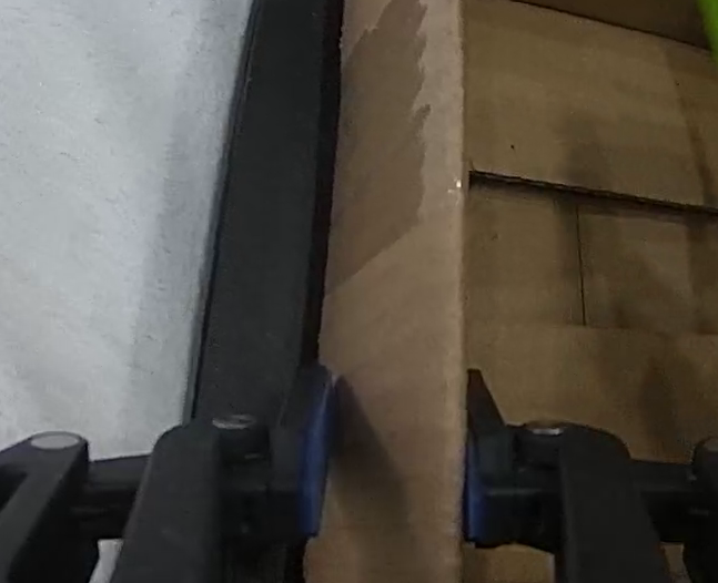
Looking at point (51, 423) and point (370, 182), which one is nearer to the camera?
point (370, 182)

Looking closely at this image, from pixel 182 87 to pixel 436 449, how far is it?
154mm

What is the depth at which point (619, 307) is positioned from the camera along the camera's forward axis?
24.9 cm

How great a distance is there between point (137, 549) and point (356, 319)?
0.10 m

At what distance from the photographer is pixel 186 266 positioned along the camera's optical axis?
0.727 ft

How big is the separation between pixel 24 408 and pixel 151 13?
4.89 inches

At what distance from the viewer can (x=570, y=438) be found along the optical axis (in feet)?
0.34

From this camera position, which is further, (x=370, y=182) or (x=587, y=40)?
(x=587, y=40)

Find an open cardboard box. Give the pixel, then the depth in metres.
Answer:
(627, 163), 0.261 metres

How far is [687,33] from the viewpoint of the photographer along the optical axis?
277mm

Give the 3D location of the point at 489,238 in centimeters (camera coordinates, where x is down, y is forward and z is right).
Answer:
(-1.5, 24.4, 3.9)

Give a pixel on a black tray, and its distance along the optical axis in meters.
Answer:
[250,163], 0.233 meters

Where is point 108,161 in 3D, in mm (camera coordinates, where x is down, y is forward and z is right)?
(-35, 223, -71)

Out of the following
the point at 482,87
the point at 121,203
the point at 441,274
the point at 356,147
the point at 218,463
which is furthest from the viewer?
the point at 482,87

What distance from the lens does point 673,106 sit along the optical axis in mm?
273

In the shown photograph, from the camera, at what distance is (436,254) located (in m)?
0.14

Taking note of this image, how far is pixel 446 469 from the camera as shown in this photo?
0.12 metres

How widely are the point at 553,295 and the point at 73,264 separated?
13.8cm

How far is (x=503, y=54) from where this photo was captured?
261 mm
